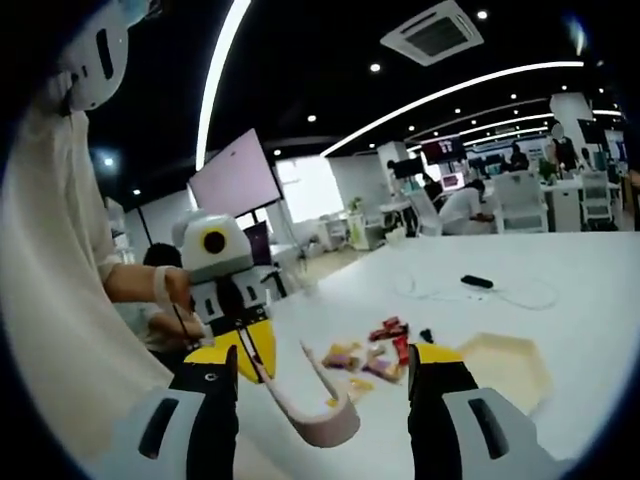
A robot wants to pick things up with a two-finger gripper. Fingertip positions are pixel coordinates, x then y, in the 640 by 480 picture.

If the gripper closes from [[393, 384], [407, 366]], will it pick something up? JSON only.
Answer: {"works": false, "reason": "slips"}

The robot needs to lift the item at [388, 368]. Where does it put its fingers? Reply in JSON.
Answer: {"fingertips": [[372, 382], [389, 357]]}

